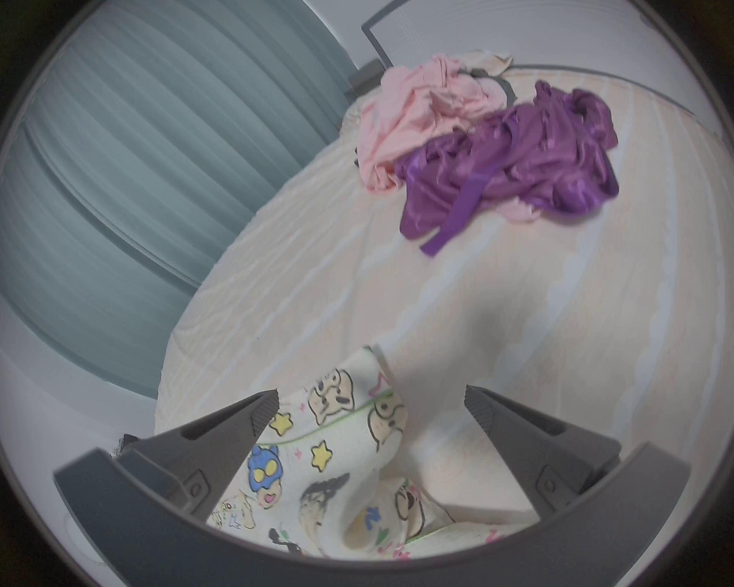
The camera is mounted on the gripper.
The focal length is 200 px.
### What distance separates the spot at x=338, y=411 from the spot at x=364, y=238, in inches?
Roughly 7.4 inches in a straight line.

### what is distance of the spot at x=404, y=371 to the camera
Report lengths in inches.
5.3 inches or so.

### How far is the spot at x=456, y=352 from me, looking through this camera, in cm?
Around 12.1 centimeters.

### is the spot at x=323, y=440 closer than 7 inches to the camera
yes

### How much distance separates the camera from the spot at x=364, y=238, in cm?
23.8 centimeters from the camera.

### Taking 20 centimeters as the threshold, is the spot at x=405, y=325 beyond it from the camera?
no

